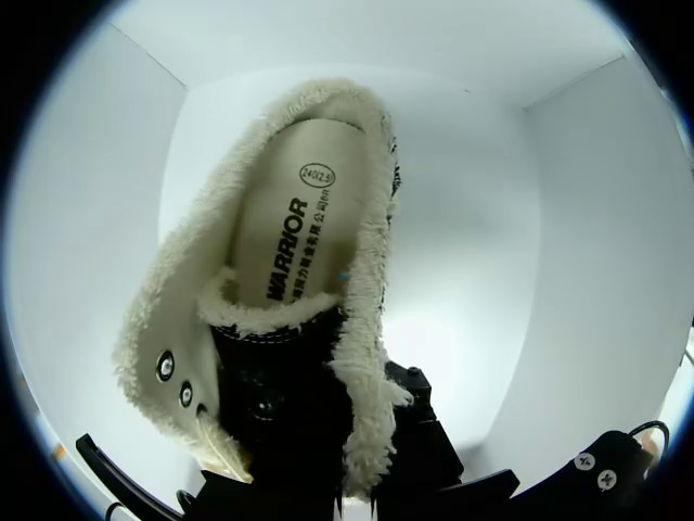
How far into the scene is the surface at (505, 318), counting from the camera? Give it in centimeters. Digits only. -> 13.9
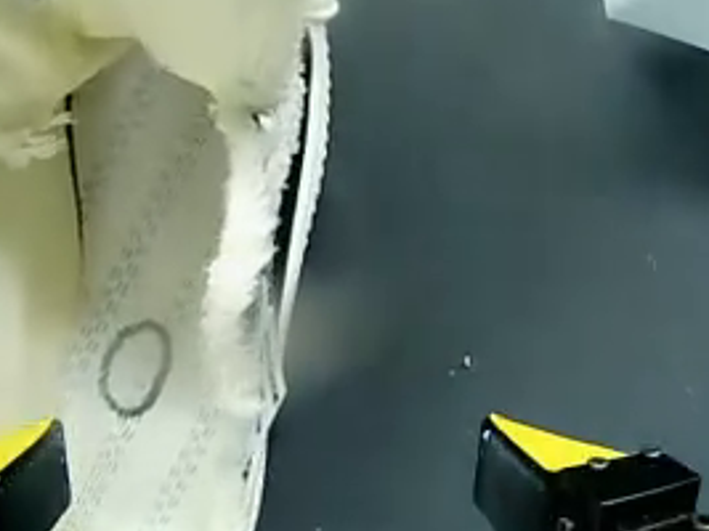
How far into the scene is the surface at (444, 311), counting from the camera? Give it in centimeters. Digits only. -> 21.0
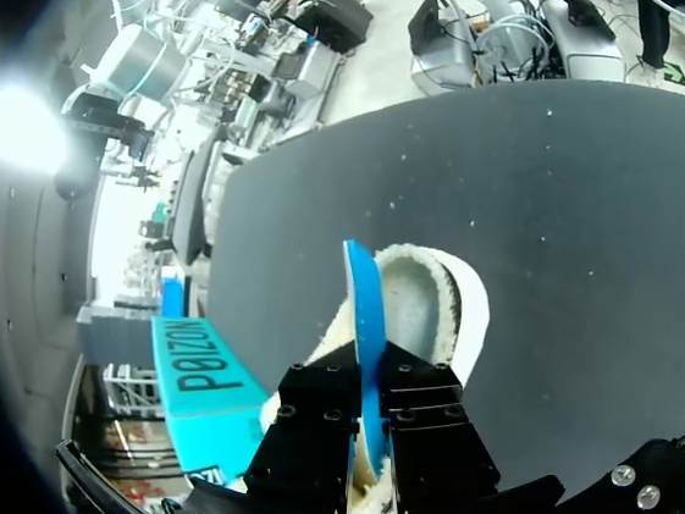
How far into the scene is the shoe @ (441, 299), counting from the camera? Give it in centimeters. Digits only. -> 12.0
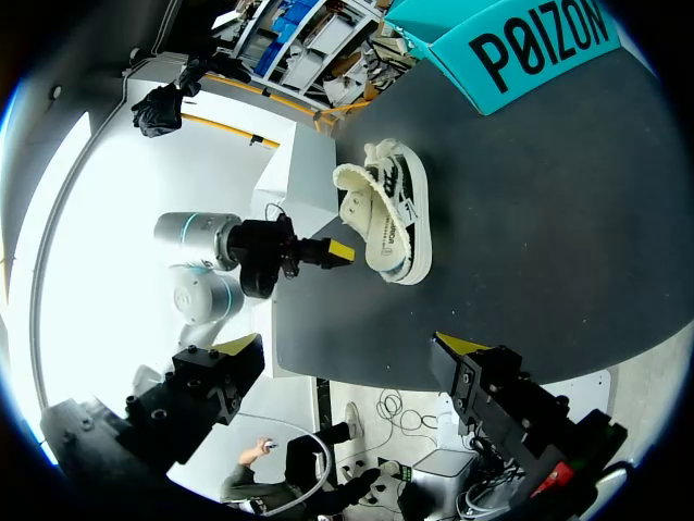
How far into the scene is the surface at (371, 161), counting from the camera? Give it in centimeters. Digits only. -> 34.1
